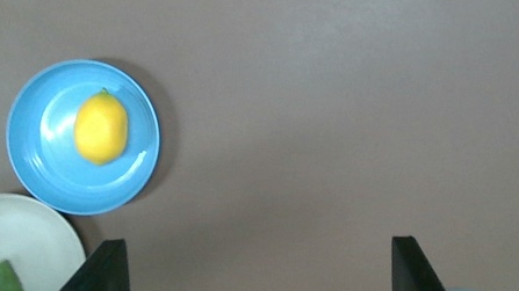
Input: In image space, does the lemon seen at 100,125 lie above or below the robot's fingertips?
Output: In the photo, the lemon seen at 100,125 is above the robot's fingertips.
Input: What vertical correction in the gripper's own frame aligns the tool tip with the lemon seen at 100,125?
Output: It's 36 millimetres down.
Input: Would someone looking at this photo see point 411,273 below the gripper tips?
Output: Yes.
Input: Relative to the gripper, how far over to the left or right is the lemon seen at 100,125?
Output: Roughly 211 millimetres left.
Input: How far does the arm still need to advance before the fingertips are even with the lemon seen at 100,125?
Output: The lemon seen at 100,125: 367 millimetres.
